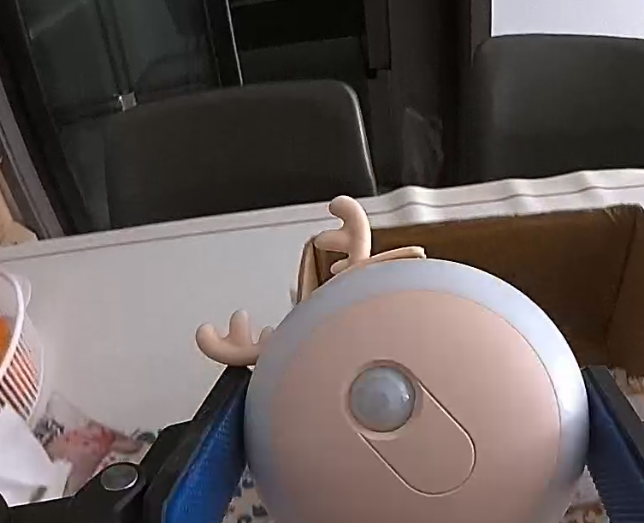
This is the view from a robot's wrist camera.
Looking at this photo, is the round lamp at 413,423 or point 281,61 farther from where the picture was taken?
Point 281,61.
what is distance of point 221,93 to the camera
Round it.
About 67 cm.
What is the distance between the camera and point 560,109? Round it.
About 74 cm.
